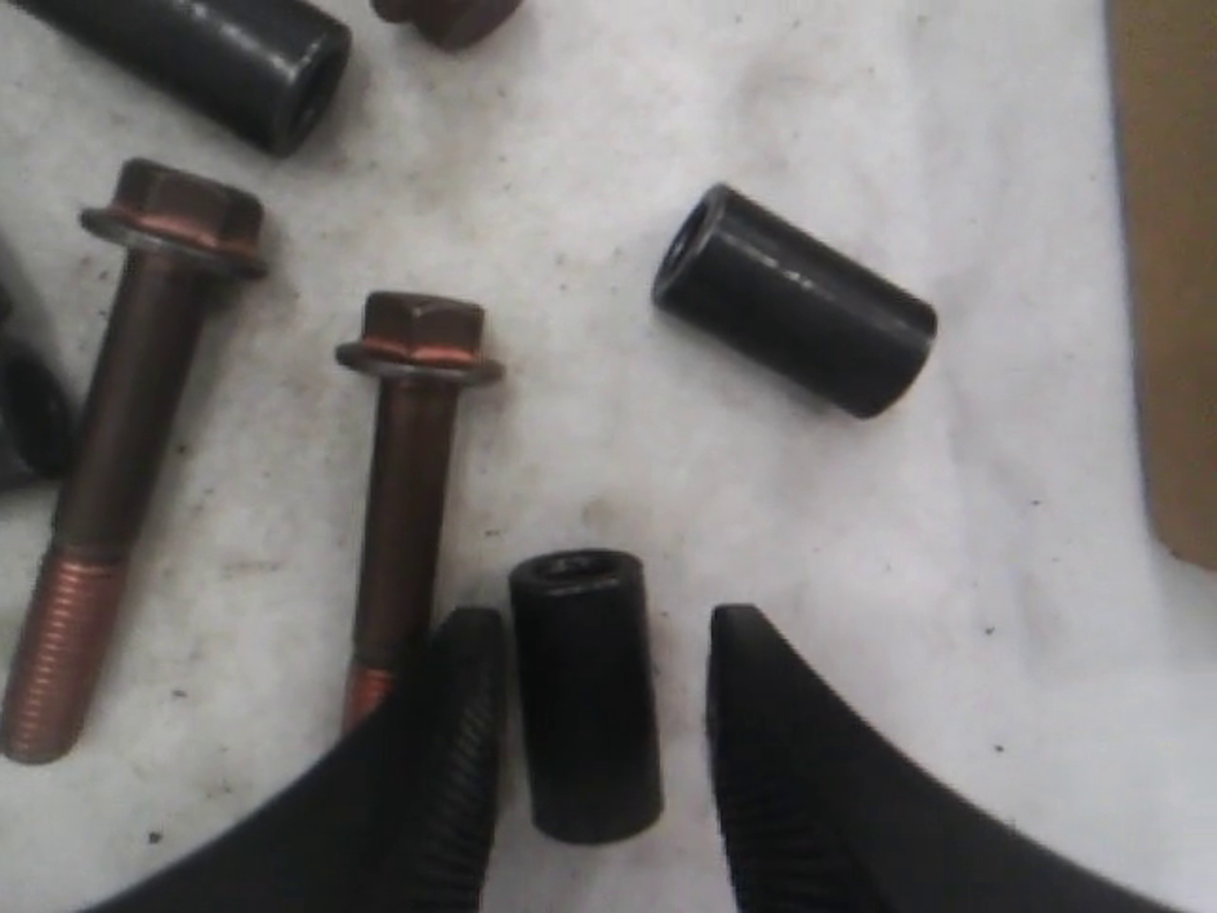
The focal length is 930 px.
In reality, the cylindrical sleeve seen at (584, 695) is 17 millimetres wide.
The true length of the cylindrical sleeve seen at (584, 695), not its pixel size, is 36 millimetres.
From the viewpoint of this photo, the cylindrical sleeve seen at (584, 695) is 112 millimetres away.
